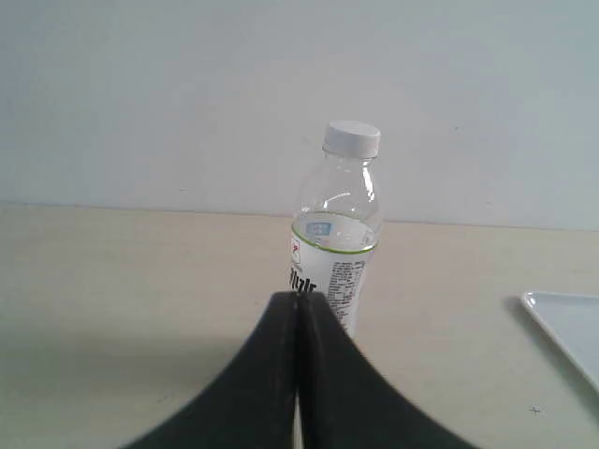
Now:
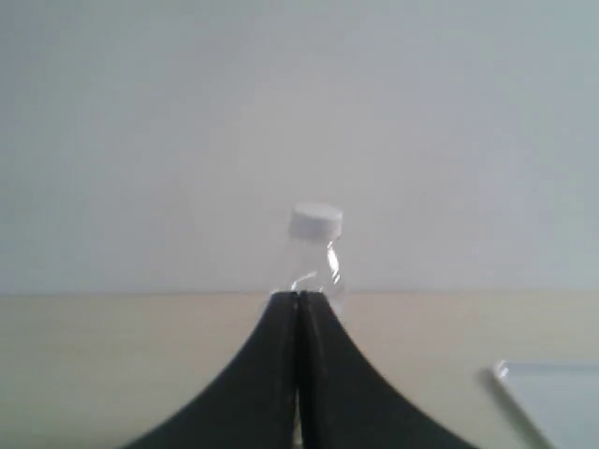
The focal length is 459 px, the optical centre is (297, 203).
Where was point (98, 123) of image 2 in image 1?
[122, 37]
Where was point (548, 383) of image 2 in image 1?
[578, 313]
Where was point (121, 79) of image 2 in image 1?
out of view
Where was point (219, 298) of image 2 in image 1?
[247, 221]
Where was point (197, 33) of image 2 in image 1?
out of view
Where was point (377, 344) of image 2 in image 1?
[404, 270]
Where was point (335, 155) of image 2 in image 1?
[369, 75]
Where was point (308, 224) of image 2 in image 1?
[343, 141]
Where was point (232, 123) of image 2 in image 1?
[261, 39]
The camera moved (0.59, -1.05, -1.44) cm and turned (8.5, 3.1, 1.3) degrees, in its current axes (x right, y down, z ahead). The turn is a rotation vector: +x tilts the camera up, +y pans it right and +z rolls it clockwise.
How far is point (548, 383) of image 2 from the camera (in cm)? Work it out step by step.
Match in image 1: (578, 313)
Lens distortion: small
Without the rotation = (578, 313) rotated by (-8.5, -3.1, -1.3) degrees = (560, 377)
Disparity in x = 560 - 548 = 12 px
Pixels from centre = 560 - 297 = 263 px
Depth = (focal length × move right - pixels from centre × move ahead) / disparity = (459 × 0.59 - 263 × (-1.44)) / 12 = (270.81 - (-378.72)) / 12 = 649.53 / 12 = 54.1 cm
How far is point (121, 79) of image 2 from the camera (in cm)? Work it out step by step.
Match in image 1: out of view, so can't triangulate
Estimated depth ≈ 58.1 cm
